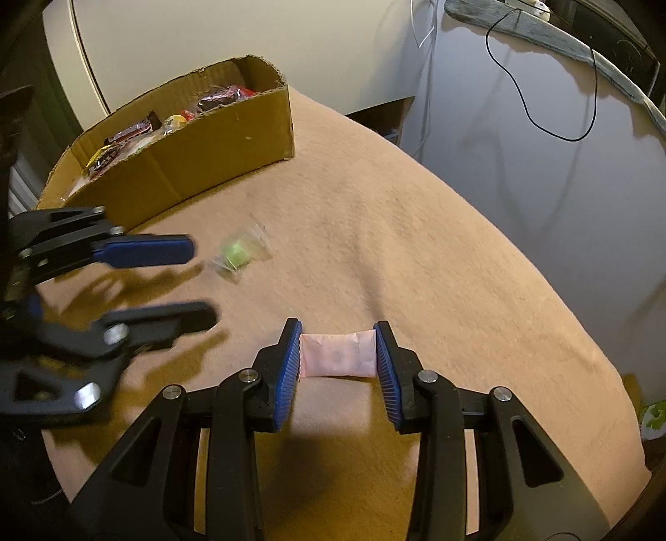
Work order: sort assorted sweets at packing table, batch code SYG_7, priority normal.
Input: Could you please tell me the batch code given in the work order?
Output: SYG_7
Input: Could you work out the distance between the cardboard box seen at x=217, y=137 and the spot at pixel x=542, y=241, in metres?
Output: From the cardboard box seen at x=217, y=137 to the spot at pixel x=542, y=241 it is 0.645 m.
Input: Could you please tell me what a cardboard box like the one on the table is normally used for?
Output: It is normally used for storing or carrying things.
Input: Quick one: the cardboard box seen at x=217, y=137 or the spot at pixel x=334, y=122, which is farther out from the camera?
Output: Of the spot at pixel x=334, y=122 and the cardboard box seen at x=217, y=137, the one with the larger depth is the spot at pixel x=334, y=122.
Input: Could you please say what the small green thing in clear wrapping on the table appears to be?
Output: It appears to be a wrapped candy.
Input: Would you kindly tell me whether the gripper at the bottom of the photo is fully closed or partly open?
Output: Partly open, holding something
